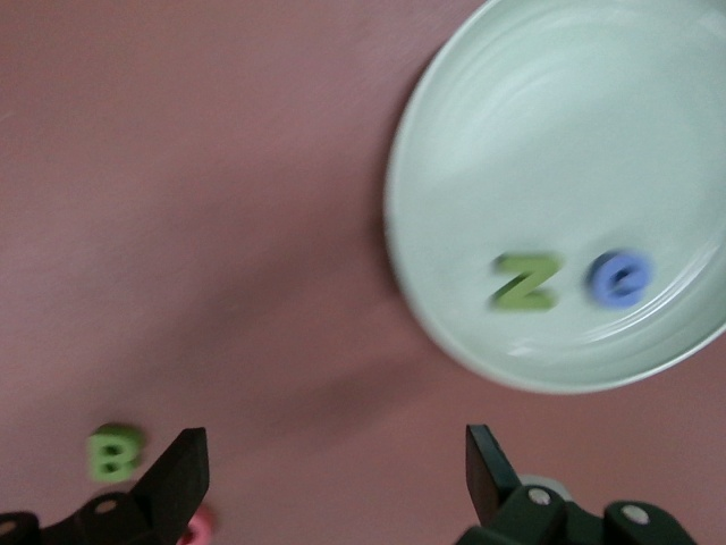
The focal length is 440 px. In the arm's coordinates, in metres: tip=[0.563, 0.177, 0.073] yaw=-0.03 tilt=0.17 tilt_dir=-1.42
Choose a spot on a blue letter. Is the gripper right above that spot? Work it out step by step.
Blue letter: at (621, 277)
Spot straight below the gripper: (339, 344)
Gap right in the picture ~ 0.148 m
Gap up in the picture ~ 0.036 m
Picture right, in the arm's axes = (cos(yaw), sin(yaw)) = (cos(-0.03), sin(-0.03)) = (1.000, -0.030)
Picture up, in the arm's axes = (-sin(yaw), cos(yaw)) = (0.030, 1.000)
Move = gap right * picture right + gap up * picture up = 0.148 * (1.000, -0.030) + 0.036 * (0.030, 1.000) = (0.149, 0.032) m
Target = tip + move = (0.563, 0.177) + (0.149, 0.032) = (0.712, 0.209) m
Length of the move = sqrt(0.149**2 + 0.032**2) = 0.152 m
Lined up (within 0.02 m)? 0.152 >= 0.02, so no
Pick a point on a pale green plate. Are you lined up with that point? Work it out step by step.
Pale green plate: at (534, 136)
Spot straight below the gripper: (339, 344)
Gap right in the picture ~ 0.096 m
Gap up in the picture ~ 0.107 m
Picture right, in the arm's axes = (cos(yaw), sin(yaw)) = (cos(-0.03), sin(-0.03)) = (1.000, -0.030)
Picture up, in the arm's axes = (-sin(yaw), cos(yaw)) = (0.030, 1.000)
Move = gap right * picture right + gap up * picture up = 0.096 * (1.000, -0.030) + 0.107 * (0.030, 1.000) = (0.099, 0.104) m
Target = tip + move = (0.563, 0.177) + (0.099, 0.104) = (0.662, 0.281) m
Length of the move = sqrt(0.099**2 + 0.104**2) = 0.144 m
Lined up (within 0.02 m)? 0.144 >= 0.02, so no
